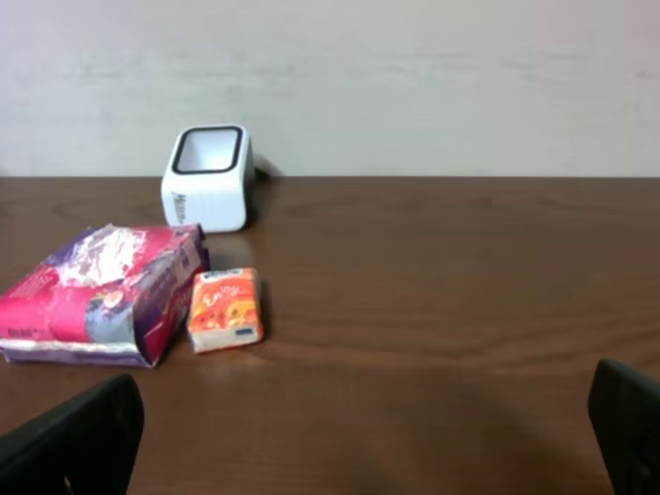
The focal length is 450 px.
Taking depth into account, point <411, 41> and point <134, 323> are 42 centimeters apart.
The estimated depth of point <134, 323> from the camera is 31 centimeters.
The distance between the lens and point <587, 187> is 54 centimeters.
Comparing point <446, 296> and point <411, 41>, the more distant object is point <411, 41>.
